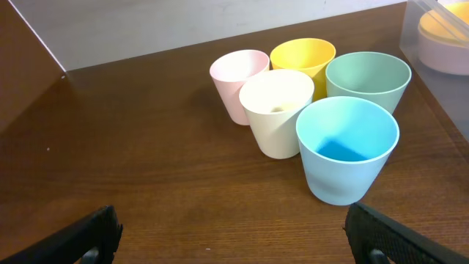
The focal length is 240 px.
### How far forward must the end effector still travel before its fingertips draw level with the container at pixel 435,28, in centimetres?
About 24.6 cm, forward only.

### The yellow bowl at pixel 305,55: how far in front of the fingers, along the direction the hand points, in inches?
10.4 in ahead.

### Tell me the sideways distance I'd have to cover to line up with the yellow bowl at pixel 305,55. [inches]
Around 3.7 in to the right.

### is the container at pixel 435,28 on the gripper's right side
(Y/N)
Y.

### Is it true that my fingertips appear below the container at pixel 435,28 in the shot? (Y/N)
Y.

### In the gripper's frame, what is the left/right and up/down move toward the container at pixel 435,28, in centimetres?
It's 24.5 cm to the right and 6.0 cm up.

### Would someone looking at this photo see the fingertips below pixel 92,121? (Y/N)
Y.

